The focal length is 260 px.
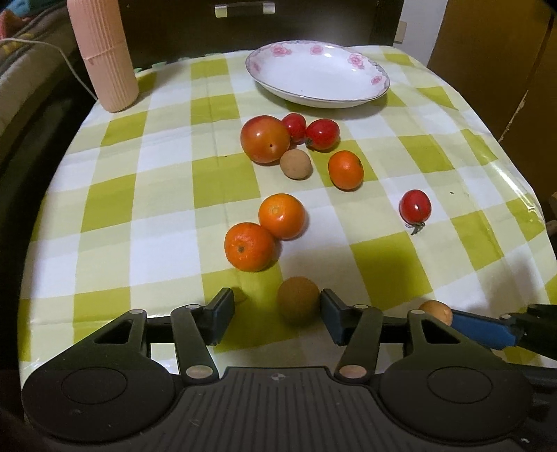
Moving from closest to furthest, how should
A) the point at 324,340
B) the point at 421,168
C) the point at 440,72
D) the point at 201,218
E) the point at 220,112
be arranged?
the point at 324,340 < the point at 201,218 < the point at 421,168 < the point at 220,112 < the point at 440,72

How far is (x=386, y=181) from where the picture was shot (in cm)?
22.9

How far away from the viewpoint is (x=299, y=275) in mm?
180

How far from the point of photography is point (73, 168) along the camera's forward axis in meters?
0.22

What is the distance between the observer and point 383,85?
0.26 meters

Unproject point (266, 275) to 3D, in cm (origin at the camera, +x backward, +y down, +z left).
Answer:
(-17.9, 2.8, 0.8)

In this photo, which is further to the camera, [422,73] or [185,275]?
[422,73]

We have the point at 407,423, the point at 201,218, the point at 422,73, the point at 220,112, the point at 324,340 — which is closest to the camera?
the point at 407,423

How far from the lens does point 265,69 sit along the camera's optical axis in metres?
0.29

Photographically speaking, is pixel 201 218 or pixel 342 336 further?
pixel 201 218

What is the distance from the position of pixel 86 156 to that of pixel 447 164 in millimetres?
410

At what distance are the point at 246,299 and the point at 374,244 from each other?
107mm

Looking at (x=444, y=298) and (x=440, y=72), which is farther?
(x=440, y=72)

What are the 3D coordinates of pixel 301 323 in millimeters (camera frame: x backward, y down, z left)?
(-163, 57, -16)

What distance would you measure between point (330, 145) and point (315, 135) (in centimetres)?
1.9

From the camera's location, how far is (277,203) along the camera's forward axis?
0.568 ft

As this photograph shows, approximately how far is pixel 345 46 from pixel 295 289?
44.0 centimetres

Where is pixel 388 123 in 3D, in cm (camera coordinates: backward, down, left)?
(-27.1, -13.5, -13.3)

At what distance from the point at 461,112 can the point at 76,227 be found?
0.52 m

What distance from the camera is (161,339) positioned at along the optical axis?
0.09 m

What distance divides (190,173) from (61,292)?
157 millimetres

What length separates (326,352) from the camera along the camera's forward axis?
6.07 inches

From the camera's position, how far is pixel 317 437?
39 mm
